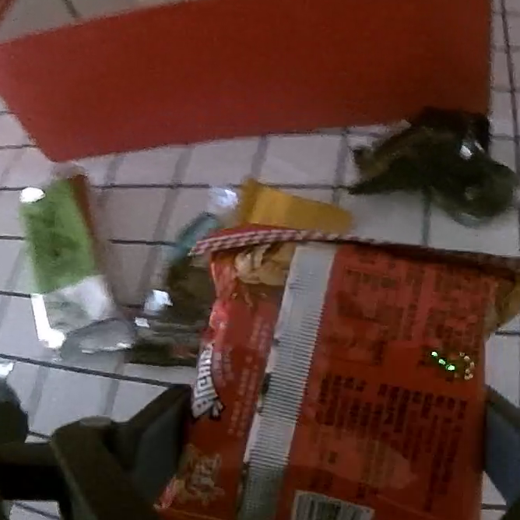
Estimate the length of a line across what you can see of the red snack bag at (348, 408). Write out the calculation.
Real size: about 6.3 cm
Edges: (196, 384), (483, 430)
Apparent size = sqrt((483 - 196)^2 + (430 - 384)^2) = 291 px
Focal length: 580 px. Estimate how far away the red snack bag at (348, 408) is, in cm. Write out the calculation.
Distance = focal length * real size / apparent size = 580 * 6.3 / 291 = 12.6 cm
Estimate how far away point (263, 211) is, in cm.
27.3
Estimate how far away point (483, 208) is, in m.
0.274
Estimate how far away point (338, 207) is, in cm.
28.1
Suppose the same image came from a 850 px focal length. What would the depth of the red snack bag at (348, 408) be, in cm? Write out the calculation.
Distance = focal length * real size / apparent size = 850 * 6.3 / 291 = 18.4 cm
